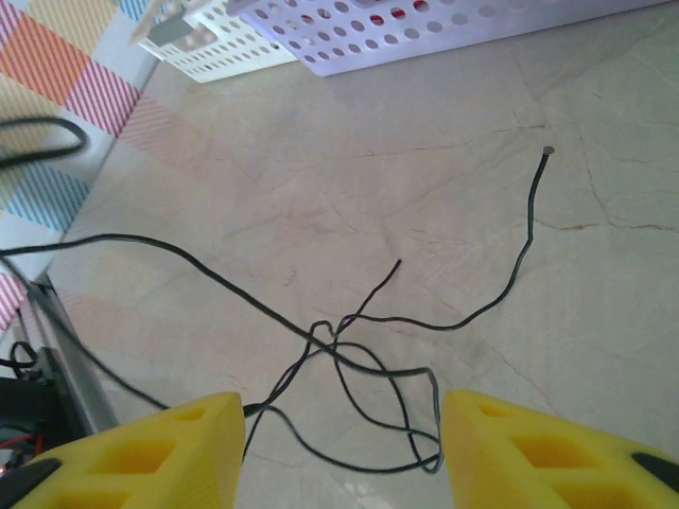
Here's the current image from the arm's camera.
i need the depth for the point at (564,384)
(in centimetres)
about 14.5 centimetres
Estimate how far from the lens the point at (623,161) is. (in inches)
about 6.3 inches
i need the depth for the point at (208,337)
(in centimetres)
about 29.0 centimetres
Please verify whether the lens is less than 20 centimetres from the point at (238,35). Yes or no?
no
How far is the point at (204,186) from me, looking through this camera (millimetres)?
about 382 millimetres
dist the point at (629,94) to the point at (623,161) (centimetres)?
about 3.1 centimetres
